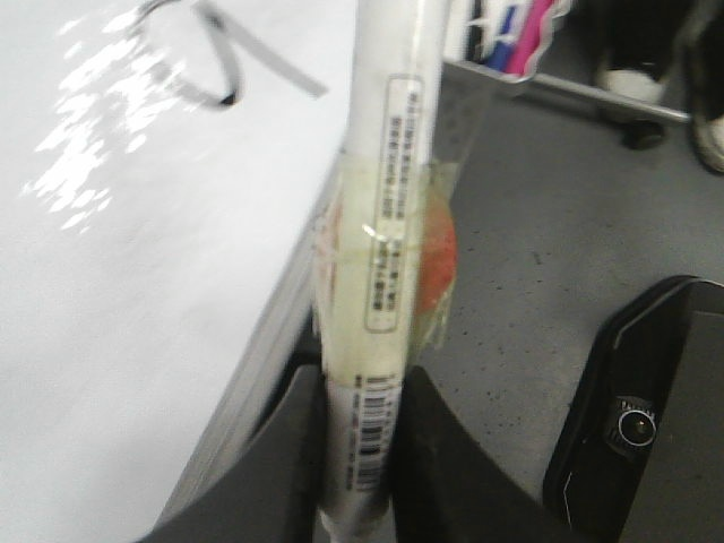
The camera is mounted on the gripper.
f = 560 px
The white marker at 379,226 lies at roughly 8.8 cm from the camera.
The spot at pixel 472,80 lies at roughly 43.2 cm from the camera.
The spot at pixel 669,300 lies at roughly 88.4 cm from the camera.
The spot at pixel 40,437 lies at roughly 20.5 cm from the camera.
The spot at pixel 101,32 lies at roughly 20.0 cm from the camera.
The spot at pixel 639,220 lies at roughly 103.8 cm from the camera.
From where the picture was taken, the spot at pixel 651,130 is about 104.6 cm away.
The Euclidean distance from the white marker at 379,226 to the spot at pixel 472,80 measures 37.5 cm.
